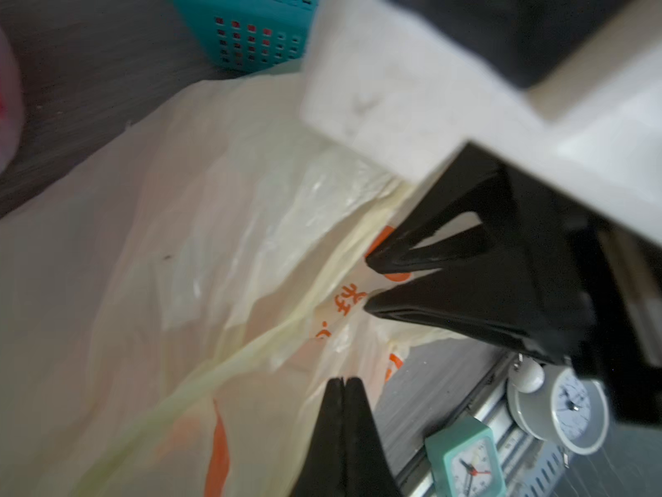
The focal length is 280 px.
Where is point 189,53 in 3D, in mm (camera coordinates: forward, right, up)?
(249, -127, 165)

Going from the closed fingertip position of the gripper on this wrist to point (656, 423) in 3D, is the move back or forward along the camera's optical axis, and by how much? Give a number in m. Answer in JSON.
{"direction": "back", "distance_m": 0.035}

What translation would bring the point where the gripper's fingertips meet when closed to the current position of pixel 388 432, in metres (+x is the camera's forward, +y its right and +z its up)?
(0.171, 0.052, -0.116)

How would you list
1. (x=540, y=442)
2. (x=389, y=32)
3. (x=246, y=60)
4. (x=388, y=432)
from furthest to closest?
(x=540, y=442) → (x=388, y=432) → (x=246, y=60) → (x=389, y=32)

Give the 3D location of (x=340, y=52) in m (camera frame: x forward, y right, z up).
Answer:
(0.036, 0.001, 0.024)

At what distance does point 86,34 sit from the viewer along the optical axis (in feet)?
0.744

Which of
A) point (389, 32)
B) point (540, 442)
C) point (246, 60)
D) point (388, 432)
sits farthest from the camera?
point (540, 442)

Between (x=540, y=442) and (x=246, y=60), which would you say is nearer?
(x=246, y=60)

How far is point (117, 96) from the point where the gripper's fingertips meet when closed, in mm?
276

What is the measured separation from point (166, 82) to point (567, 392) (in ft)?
1.562

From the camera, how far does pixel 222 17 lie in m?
0.168

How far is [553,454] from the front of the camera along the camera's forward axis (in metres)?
0.315

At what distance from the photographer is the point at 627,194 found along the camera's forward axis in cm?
4.4

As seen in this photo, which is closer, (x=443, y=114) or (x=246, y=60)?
(x=443, y=114)

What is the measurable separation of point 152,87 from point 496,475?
458 mm

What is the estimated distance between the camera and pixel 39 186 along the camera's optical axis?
0.685ft

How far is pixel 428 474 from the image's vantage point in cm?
27.0

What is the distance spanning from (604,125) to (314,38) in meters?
0.046

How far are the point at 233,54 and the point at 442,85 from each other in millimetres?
232

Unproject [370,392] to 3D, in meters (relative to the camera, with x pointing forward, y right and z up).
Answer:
(0.174, 0.024, -0.083)

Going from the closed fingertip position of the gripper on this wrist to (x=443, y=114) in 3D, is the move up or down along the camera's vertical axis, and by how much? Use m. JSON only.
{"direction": "up", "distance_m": 0.066}

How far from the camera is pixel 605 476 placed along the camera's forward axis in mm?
341

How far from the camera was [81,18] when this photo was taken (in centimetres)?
22.7

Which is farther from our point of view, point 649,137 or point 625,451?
point 625,451

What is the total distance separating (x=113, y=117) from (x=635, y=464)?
69.0cm

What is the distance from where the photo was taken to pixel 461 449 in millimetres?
258
